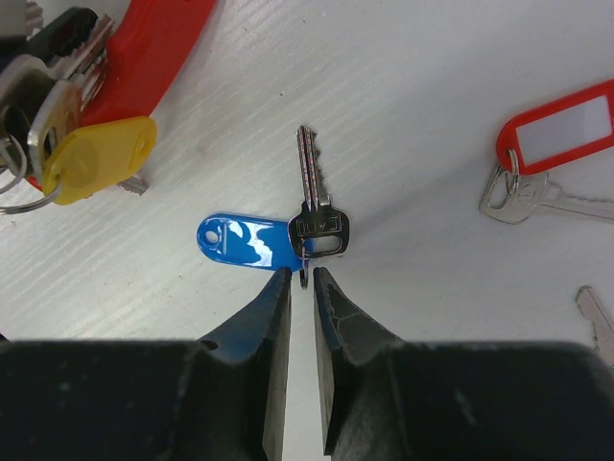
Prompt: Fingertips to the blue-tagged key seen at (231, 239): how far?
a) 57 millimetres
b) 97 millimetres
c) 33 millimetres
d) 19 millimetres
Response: c)

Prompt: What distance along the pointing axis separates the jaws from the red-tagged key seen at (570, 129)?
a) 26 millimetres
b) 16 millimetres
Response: a)

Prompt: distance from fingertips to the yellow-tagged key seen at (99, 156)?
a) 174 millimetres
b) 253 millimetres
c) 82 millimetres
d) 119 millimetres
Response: c)

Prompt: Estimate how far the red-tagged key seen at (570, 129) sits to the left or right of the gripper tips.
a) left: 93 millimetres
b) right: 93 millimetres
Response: b)

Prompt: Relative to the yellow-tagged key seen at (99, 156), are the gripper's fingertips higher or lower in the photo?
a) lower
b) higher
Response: a)

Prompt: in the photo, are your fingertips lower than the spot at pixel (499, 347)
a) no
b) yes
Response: a)

